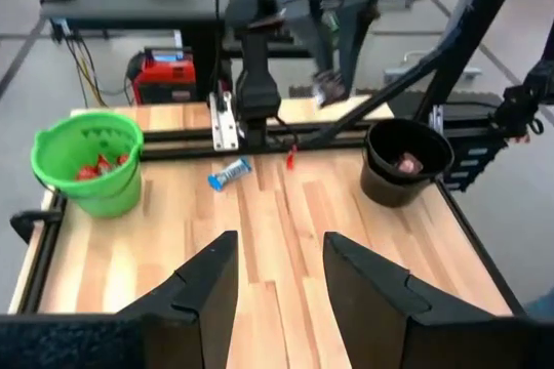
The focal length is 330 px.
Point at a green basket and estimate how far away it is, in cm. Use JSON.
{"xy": [102, 132], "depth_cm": 59.3}
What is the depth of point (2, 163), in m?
1.763
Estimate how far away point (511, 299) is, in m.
0.527
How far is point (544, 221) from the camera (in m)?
1.678
